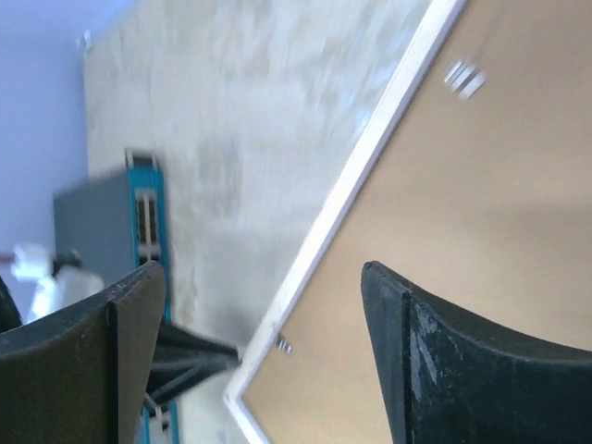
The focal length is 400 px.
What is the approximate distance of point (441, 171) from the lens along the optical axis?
24.8 cm

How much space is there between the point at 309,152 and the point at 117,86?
0.381 m

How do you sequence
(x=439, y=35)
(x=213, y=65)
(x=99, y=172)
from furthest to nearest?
1. (x=99, y=172)
2. (x=213, y=65)
3. (x=439, y=35)

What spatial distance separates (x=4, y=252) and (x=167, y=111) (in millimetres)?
376

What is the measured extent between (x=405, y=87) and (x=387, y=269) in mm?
165

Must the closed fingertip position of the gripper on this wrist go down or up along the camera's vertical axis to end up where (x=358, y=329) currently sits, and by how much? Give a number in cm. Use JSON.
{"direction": "down", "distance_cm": 5.8}

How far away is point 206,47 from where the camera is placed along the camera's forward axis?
0.410 meters

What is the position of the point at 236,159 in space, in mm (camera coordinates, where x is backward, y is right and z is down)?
(-382, -58, -59)

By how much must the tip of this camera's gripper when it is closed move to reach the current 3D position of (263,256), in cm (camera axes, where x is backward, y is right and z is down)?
(-21.2, -1.8, 1.4)

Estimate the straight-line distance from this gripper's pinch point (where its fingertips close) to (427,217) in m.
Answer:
0.142

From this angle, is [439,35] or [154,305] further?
[439,35]

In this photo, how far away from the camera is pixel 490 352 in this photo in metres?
0.069

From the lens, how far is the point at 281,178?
0.342 meters

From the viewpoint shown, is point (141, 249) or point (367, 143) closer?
point (367, 143)

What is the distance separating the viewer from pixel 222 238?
1.313ft

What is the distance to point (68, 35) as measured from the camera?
2.090ft

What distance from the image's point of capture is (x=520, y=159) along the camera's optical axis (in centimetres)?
22.2

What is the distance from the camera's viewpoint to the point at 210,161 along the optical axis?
0.410 m

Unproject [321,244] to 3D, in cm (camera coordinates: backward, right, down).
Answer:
(-30.1, 1.8, 1.7)

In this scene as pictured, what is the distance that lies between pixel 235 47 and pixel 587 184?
11.94 inches

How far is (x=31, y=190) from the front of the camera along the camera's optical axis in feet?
2.056

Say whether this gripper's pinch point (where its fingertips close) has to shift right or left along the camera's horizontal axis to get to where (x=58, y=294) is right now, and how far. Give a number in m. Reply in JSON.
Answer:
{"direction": "left", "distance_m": 0.127}

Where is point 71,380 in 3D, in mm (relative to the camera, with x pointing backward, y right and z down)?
(-75, -44, 31)

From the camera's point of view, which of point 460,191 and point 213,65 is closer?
point 460,191

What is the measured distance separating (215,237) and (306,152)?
143 mm

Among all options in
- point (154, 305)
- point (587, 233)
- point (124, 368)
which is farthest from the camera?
point (587, 233)

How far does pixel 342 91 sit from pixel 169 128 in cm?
24.5
